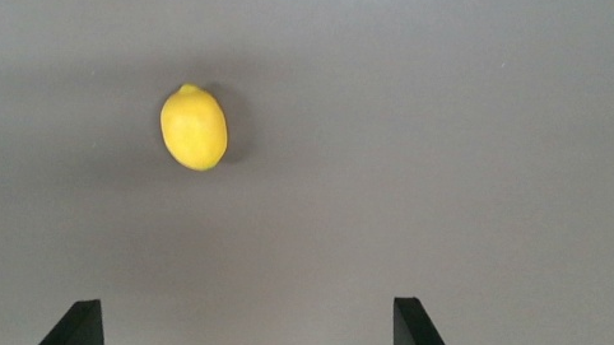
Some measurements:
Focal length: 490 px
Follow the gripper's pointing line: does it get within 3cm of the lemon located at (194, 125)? No
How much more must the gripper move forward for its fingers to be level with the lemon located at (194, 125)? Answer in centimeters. 34.0
